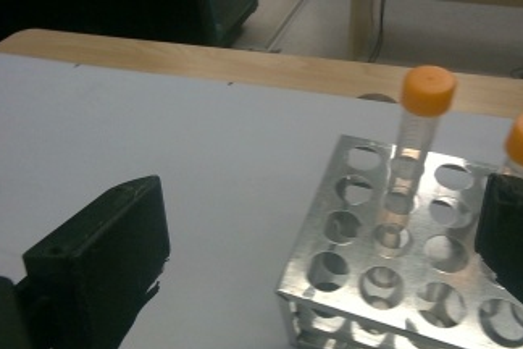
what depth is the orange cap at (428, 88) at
In this image, the depth of the orange cap at (428, 88) is roughly 137 mm.
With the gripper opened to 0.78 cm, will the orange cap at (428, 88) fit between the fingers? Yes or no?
No
